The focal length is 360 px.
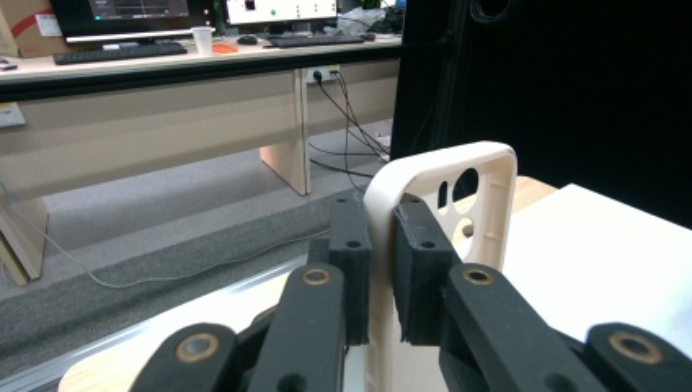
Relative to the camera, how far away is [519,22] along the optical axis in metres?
1.203

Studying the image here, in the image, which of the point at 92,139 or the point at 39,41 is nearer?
the point at 92,139

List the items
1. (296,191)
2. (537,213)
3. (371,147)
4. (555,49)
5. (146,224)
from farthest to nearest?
1. (371,147)
2. (296,191)
3. (146,224)
4. (555,49)
5. (537,213)

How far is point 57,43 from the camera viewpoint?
1420 mm

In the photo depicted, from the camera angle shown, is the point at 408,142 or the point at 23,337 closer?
the point at 23,337

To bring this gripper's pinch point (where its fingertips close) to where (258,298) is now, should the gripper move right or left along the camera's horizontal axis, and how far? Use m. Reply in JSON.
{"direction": "left", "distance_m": 0.120}

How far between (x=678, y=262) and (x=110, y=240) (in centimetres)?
187.7

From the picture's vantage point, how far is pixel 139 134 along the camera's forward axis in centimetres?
137.2

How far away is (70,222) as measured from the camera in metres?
1.699

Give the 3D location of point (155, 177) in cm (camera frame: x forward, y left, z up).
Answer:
(209.1, 112.4, 11.4)

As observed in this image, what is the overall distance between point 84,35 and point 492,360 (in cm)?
191.5

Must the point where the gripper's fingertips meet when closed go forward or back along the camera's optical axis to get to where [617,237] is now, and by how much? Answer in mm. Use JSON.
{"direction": "forward", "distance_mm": 404}

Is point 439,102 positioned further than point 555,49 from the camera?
Yes

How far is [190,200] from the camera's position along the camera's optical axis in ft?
6.210

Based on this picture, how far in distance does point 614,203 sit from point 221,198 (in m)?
1.728

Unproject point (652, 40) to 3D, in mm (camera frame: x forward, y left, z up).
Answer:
(929, -810, 413)

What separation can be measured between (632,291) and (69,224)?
2.101m

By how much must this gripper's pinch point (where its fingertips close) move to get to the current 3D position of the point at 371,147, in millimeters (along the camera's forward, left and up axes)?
(2219, -160, 326)

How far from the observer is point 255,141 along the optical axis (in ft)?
5.423

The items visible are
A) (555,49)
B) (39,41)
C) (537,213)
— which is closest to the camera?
(537,213)

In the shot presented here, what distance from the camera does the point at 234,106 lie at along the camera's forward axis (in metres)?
1.520

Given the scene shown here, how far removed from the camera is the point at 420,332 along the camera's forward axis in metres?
0.083

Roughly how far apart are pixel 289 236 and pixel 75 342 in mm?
844

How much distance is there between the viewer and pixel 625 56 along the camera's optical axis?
3.220 ft

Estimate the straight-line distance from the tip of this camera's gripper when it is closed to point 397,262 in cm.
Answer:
2.2

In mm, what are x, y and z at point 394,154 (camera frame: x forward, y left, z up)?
(1729, -237, 205)

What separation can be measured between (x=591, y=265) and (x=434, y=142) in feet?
3.883
